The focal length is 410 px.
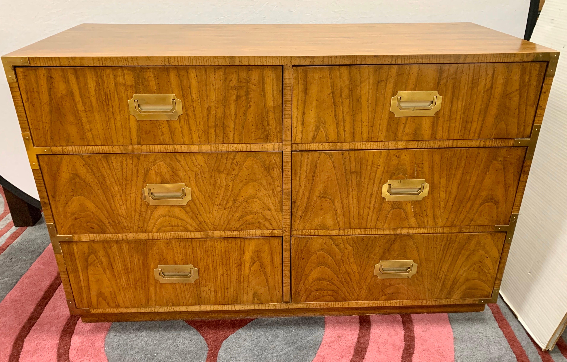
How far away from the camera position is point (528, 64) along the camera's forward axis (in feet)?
2.78

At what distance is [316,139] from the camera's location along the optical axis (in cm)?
90

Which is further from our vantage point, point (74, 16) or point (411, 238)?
point (74, 16)

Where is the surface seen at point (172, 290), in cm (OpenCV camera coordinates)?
(-29, 28, 106)

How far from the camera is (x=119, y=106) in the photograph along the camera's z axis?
855mm

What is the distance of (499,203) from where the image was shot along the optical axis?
98 cm

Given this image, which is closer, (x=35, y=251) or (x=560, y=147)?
(x=560, y=147)

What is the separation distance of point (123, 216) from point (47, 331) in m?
0.43

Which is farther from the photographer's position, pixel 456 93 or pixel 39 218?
pixel 39 218

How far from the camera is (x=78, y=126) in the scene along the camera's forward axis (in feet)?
2.85

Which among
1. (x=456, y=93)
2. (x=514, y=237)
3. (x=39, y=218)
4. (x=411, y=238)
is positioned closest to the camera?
(x=456, y=93)

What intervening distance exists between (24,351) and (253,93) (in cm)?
87

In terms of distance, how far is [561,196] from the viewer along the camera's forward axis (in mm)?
1028

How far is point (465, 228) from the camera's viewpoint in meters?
1.01

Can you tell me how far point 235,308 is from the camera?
109 centimetres

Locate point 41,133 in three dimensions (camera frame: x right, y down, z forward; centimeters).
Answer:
(-51, -10, 87)

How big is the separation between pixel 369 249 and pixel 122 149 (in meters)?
0.63

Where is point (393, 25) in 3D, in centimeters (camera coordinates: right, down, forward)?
(31, -44, 117)

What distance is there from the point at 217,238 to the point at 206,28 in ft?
1.92

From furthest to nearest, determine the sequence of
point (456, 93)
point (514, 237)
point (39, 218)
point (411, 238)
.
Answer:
1. point (39, 218)
2. point (514, 237)
3. point (411, 238)
4. point (456, 93)

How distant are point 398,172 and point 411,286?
338mm

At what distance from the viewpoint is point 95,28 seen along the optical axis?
1142 millimetres

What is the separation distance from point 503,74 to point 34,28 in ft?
4.26
